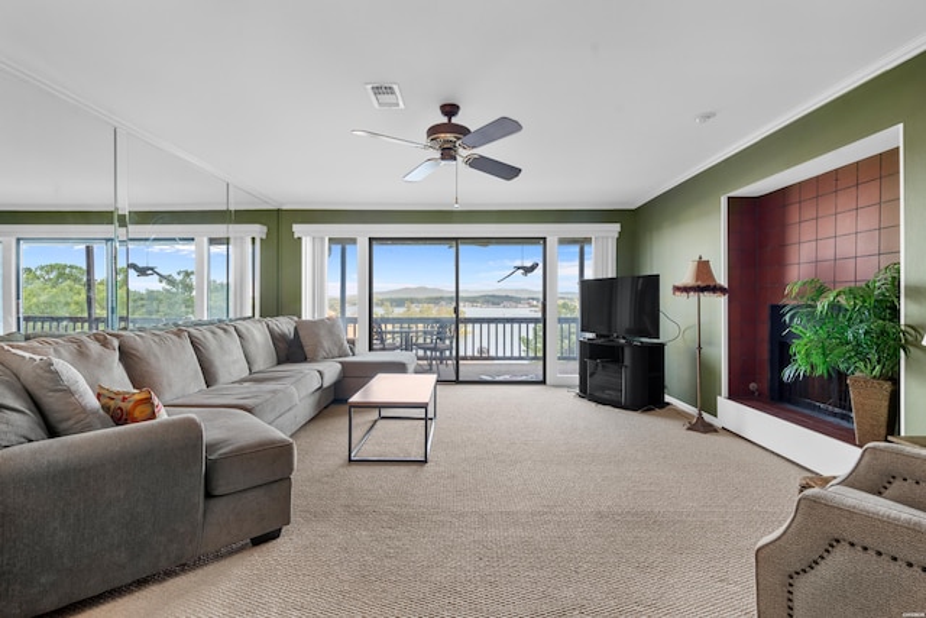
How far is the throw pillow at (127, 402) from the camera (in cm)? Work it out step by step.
Endpoints: (99, 404), (164, 409)
True span ~ 27.5 cm
Span in pixels = sqrt((164 - 99)**2 + (409 - 404)**2) = 65 px
Focal length ~ 440 px
Distance = focal length * true span / span in pixels = 440 * 27.5 / 65 = 186.2 cm
